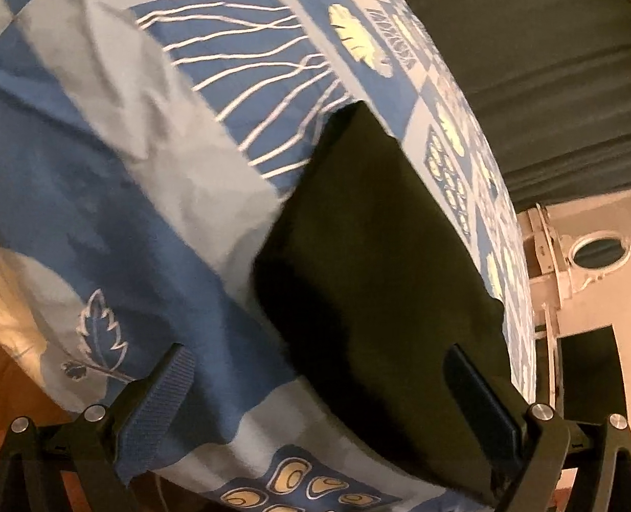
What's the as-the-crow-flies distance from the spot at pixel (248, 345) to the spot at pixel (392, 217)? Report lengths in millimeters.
99 millimeters.

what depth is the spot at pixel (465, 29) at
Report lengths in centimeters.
199.3 centimeters.

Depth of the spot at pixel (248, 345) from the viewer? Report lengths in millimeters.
124 millimeters.

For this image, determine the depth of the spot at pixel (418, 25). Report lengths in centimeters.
105.8 centimeters.

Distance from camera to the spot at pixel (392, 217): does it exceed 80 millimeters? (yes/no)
Yes.

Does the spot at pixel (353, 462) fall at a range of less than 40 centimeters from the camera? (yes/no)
Yes.

